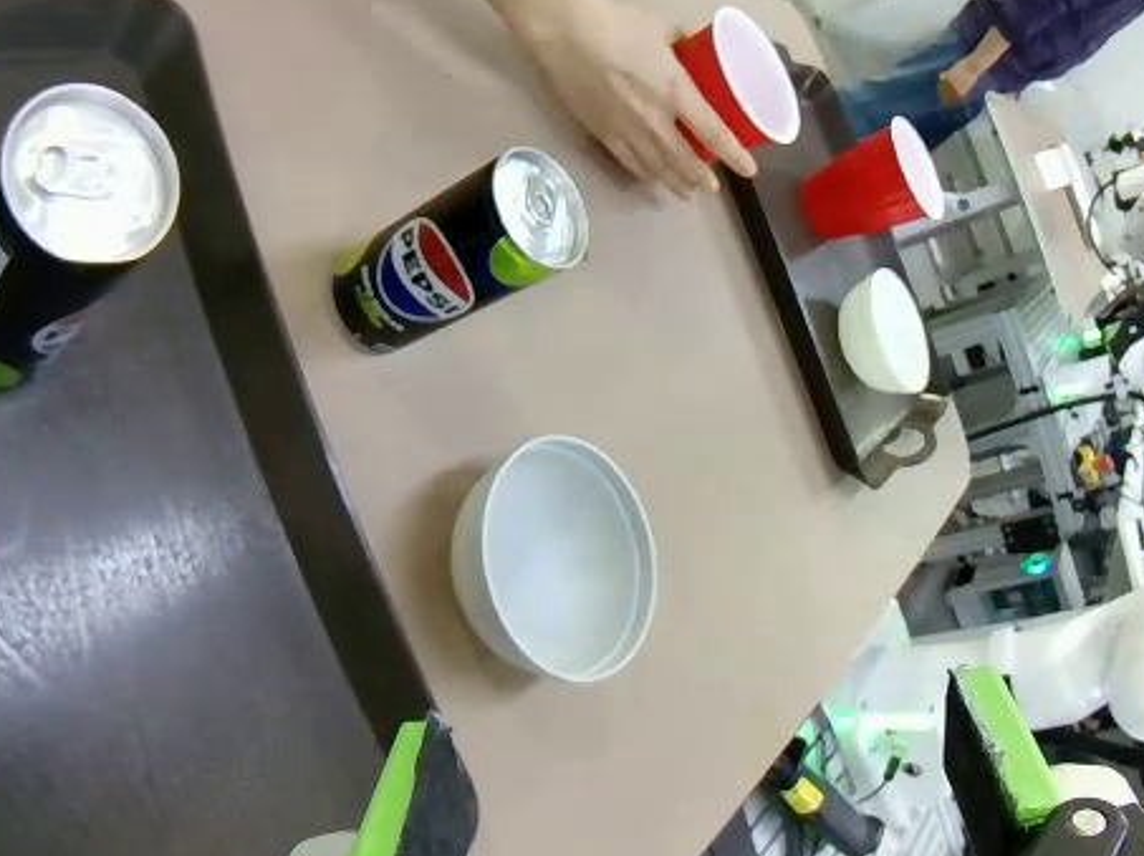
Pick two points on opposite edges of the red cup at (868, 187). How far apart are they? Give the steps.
Physical span ≈ 8.3 cm
Edge pixels: (854, 145), (883, 231)
Span in pixels = √((883 − 854)² + (231 − 145)²) = 91 px
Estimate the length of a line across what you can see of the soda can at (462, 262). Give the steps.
Physical span ≈ 4.7 cm
Edge pixels: (432, 200), (485, 307)
Span in pixels = √((485 − 432)² + (307 − 200)²) = 119 px
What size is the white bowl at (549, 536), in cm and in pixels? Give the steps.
Physical span ≈ 11.4 cm
Edge pixels: (554, 438), (554, 675)
Span in pixels = 675 − 438 = 237 px
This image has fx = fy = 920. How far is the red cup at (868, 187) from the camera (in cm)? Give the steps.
Distance from the camera = focal length × physical span ÷ span in pixels = 920 × 8.3 ÷ 91 = 83.9 cm
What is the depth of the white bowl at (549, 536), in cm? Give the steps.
Distance from the camera = focal length × physical span ÷ span in pixels = 920 × 11.4 ÷ 237 = 44.3 cm
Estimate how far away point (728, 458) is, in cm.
64.9
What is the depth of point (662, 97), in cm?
53.5
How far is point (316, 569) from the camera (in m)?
0.354
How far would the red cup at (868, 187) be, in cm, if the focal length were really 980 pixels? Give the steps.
Distance from the camera = focal length × physical span ÷ span in pixels = 980 × 8.3 ÷ 91 = 89.4 cm
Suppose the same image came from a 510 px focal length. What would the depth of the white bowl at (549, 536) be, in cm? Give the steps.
Distance from the camera = focal length × physical span ÷ span in pixels = 510 × 11.4 ÷ 237 = 24.5 cm
